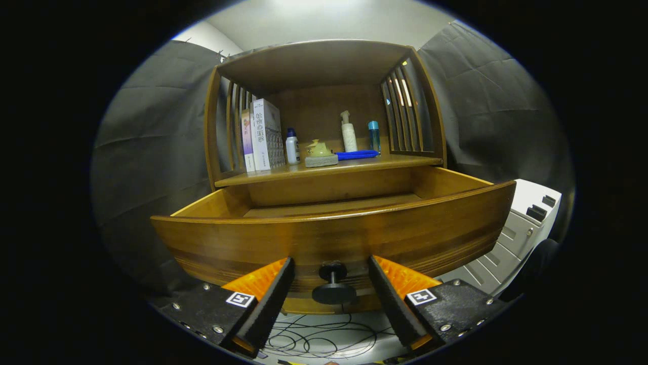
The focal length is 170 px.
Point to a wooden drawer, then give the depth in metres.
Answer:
(334, 238), 0.135 metres

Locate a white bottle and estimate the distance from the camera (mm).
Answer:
(291, 147), 500 mm

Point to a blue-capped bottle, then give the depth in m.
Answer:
(373, 136), 0.524 m

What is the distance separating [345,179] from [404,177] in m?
0.169

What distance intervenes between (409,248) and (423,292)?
8.0cm

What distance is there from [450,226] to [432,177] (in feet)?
0.756

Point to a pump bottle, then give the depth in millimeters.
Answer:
(349, 133), 532 millimeters

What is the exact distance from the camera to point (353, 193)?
445 mm

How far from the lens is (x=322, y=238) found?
5.31 inches

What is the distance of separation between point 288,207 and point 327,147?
319 mm

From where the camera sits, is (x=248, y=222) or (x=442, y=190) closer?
(x=248, y=222)

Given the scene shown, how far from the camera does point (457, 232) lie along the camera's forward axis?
13.7 centimetres

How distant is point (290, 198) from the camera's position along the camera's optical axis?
44.8 centimetres

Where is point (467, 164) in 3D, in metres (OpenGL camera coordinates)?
(0.860, 0.175, -0.747)

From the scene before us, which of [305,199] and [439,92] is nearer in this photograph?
[305,199]

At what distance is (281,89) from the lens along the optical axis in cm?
53.4

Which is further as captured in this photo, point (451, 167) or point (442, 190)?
point (451, 167)

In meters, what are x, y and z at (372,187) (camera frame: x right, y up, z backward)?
(0.119, 0.004, -0.440)

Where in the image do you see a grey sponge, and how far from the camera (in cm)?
[321,161], 35.6 cm

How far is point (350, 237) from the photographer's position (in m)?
0.135

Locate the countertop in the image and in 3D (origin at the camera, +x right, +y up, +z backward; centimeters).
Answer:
(405, 161), at (15.4, 6.4, -30.5)

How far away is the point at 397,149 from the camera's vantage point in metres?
0.560

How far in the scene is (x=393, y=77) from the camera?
41.5cm
